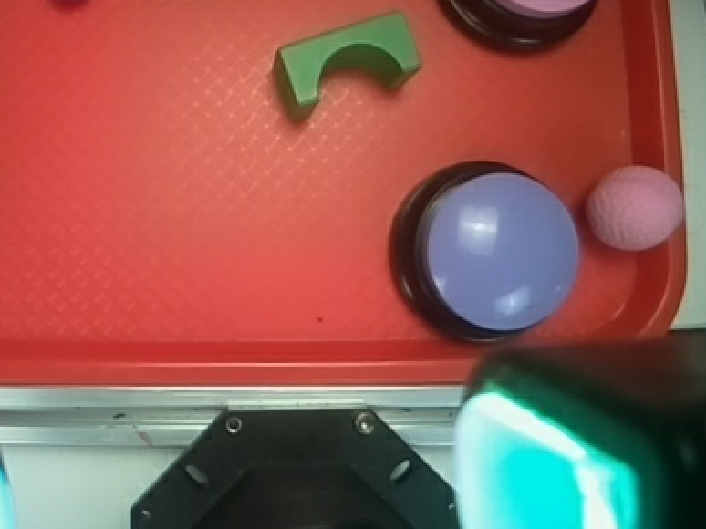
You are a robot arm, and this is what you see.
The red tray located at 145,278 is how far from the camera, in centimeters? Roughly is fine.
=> The red tray located at 145,278 sits about 29 cm away.
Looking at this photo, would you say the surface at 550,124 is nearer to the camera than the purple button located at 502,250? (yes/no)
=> No
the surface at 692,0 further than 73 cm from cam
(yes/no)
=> No
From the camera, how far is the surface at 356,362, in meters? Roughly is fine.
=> It's about 0.30 m away.
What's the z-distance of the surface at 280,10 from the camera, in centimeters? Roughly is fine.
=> I'd estimate 30 cm.
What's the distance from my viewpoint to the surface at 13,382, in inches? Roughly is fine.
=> 10 in.
